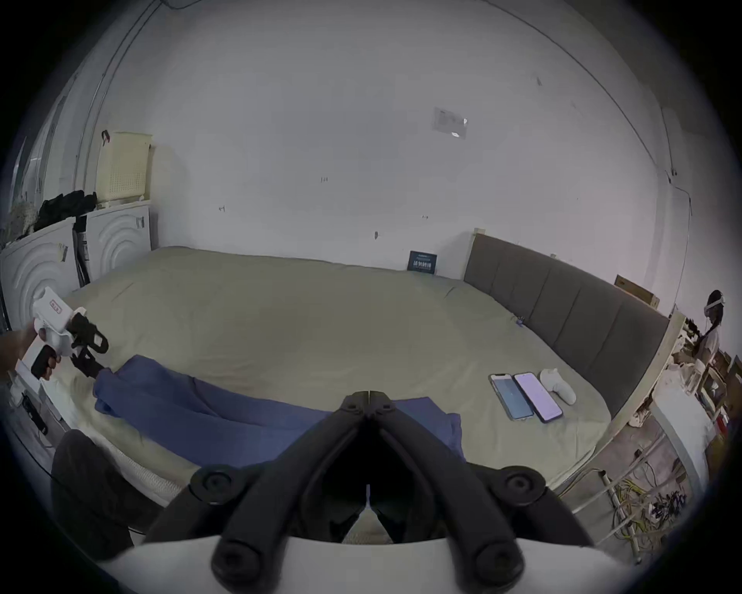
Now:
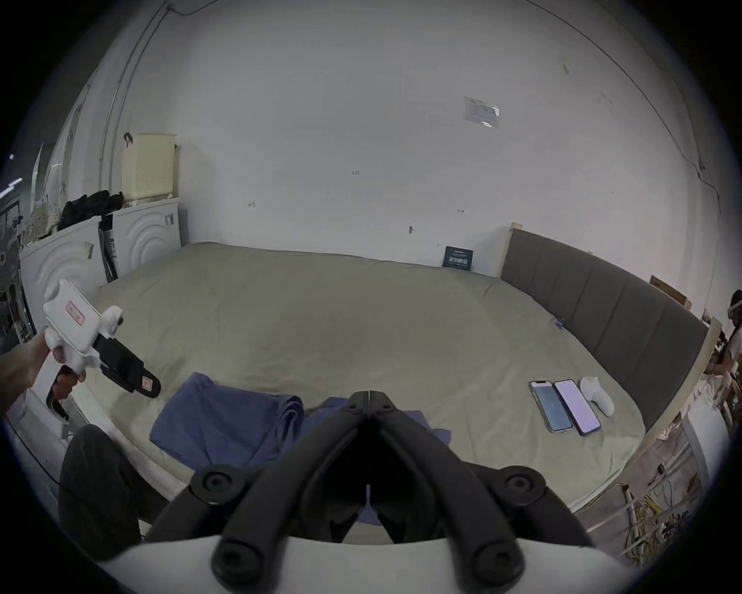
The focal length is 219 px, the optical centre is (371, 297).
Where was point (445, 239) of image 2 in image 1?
[409, 245]
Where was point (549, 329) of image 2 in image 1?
[509, 327]
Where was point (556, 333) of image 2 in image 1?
[516, 331]
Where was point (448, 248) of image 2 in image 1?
[412, 253]
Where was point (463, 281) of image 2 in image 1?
[426, 283]
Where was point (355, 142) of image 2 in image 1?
[325, 149]
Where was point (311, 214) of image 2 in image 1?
[280, 219]
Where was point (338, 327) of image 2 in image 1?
[305, 329]
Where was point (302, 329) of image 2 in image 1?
[272, 331]
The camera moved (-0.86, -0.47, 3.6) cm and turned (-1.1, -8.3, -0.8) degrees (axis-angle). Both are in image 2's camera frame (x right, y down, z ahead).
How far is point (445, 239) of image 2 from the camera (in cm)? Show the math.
Match in image 1: (409, 245)
Lens distortion: small
Without the rotation = (409, 245) rotated by (1.1, 8.3, 0.8) degrees = (444, 239)
Shift in x = 444 − 445 = -1 px, too small to triangulate
Depth by eye ≈ 119.5 cm
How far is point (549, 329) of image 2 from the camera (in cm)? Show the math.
Match in image 1: (509, 327)
Lens distortion: too large to triangulate
Depth by eye ≈ 57.4 cm
